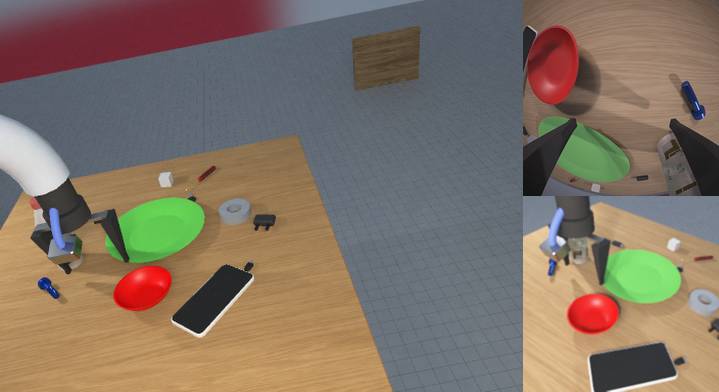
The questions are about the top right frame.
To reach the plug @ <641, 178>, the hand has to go right.
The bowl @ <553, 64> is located 12.8 cm from the end effector's fingertips.
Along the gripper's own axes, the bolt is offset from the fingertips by 9.2 cm right, 2.3 cm up and 0.8 cm forward.
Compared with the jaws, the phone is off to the left.
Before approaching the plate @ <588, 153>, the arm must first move 6.5 cm left and 9.1 cm down.
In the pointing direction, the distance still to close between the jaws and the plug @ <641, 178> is 2.4 cm.
